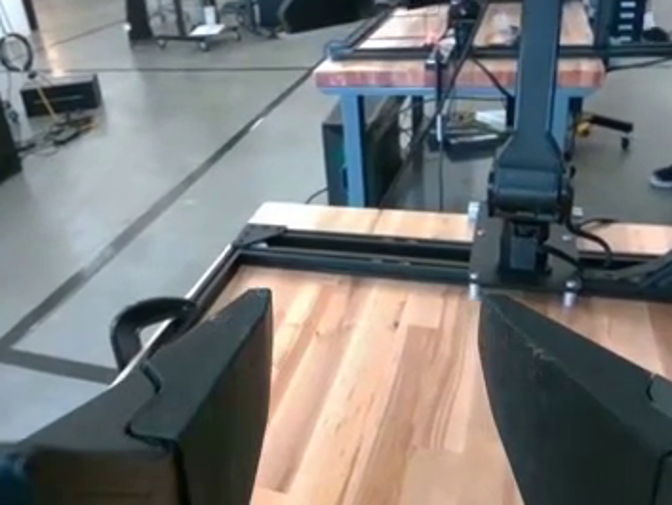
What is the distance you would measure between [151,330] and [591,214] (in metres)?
2.272

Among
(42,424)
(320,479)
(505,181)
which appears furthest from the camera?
(42,424)

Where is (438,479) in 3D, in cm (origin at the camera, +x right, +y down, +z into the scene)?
(8.5, 18.7, 52.2)

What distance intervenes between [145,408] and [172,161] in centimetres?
365.5

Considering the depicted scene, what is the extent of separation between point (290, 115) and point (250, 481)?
412.2 cm

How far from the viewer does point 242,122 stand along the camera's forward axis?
157.78 inches

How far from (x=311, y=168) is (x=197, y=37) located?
2.963 m

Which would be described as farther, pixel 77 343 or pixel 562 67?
pixel 77 343

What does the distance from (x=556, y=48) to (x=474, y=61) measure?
3.619 ft

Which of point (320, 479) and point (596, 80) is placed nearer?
point (320, 479)

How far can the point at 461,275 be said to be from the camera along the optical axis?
2.485ft

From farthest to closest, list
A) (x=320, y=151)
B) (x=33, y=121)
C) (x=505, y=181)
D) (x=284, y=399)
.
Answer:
(x=33, y=121) > (x=320, y=151) > (x=505, y=181) > (x=284, y=399)

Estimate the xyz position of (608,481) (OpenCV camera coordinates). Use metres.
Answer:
(0.030, 0.025, 0.070)

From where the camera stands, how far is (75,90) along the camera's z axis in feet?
14.073

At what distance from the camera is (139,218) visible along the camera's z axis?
2.959m

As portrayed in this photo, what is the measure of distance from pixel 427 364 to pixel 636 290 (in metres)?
0.261

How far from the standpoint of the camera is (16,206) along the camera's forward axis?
3.193 metres

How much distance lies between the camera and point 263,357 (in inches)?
3.70

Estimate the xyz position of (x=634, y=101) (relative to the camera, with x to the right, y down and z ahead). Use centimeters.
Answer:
(177.1, -89.4, 364.4)

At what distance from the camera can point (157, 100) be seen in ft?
15.043

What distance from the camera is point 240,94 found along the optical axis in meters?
4.560

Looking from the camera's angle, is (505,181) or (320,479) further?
(505,181)

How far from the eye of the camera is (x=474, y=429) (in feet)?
1.856
